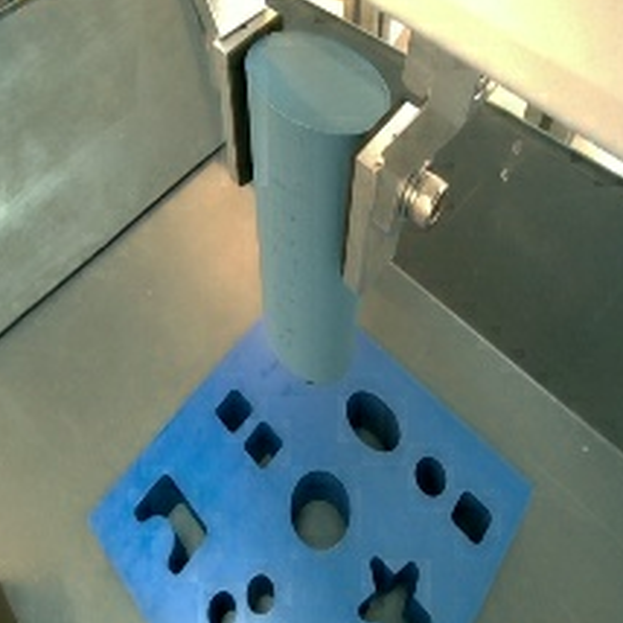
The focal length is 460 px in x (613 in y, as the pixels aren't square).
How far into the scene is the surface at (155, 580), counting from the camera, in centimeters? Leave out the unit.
29.8
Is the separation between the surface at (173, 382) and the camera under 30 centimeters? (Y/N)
N
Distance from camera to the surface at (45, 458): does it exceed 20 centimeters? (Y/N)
Y
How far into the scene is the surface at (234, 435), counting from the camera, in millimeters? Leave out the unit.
346
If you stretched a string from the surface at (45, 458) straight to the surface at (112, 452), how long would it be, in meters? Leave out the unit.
0.059
